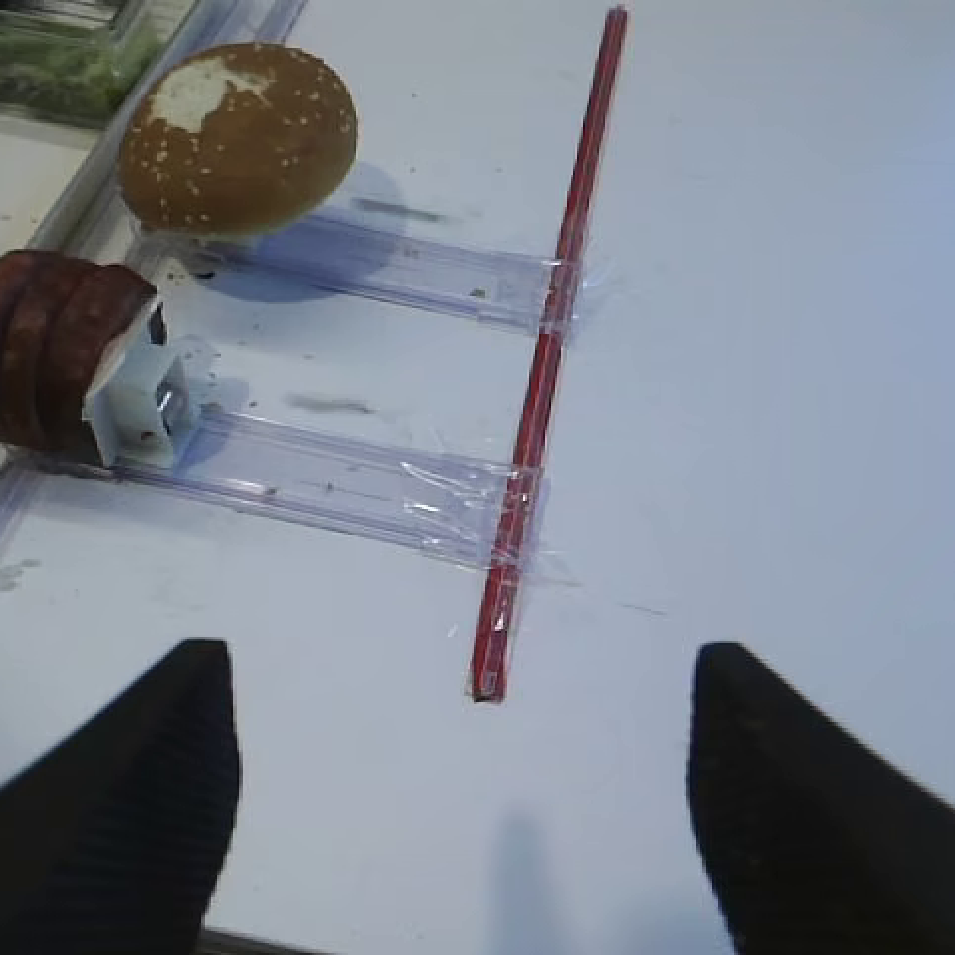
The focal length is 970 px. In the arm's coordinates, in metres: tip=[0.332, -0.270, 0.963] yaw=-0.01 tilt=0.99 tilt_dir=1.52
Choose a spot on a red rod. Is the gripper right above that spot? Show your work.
Red rod: at (496, 615)
Going straight down, the gripper lands at: (420, 941)
Error right in the picture ≈ 0.023 m
Error up in the picture ≈ 0.094 m
Picture right, in the arm's axes = (cos(yaw), sin(yaw)) = (cos(-0.01), sin(-0.01)) = (1.000, -0.010)
Picture up, in the arm's axes = (-sin(yaw), cos(yaw)) = (0.010, 1.000)
Move = error right × picture right + error up × picture up = 0.023 × (1.000, -0.010) + 0.094 × (0.010, 1.000) = (0.024, 0.094) m
Target = tip + move = (0.332, -0.270) + (0.024, 0.094) = (0.356, -0.176) m
Distance to move = √(0.024² + 0.094²) = 0.097 m
Lined up (within 0.02 m)? 0.097 ≥ 0.02, so no
